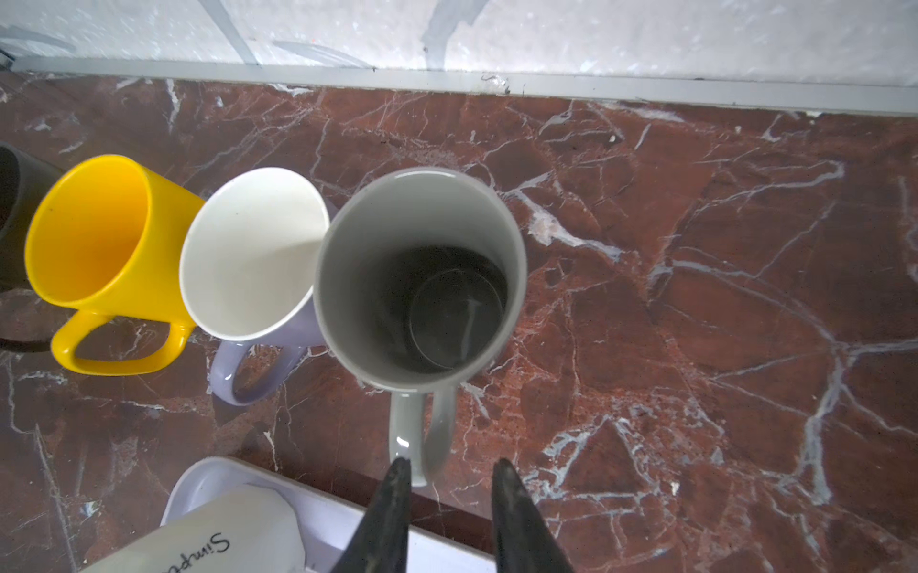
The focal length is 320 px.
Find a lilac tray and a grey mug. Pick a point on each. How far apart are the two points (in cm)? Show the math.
Lilac tray: pixel (326, 516), depth ~ 21.2 cm
Grey mug: pixel (422, 207), depth ~ 14.5 cm
Gap in the image plane ~ 18.7 cm
Depth gap = 21.2 - 14.5 = 6.7 cm
Distance = sqrt(gap in the image plane**2 + depth gap**2) = sqrt(18.7**2 + 6.7**2) = 19.9 cm
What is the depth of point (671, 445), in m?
0.189
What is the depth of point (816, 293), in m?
0.193
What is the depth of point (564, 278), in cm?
22.1
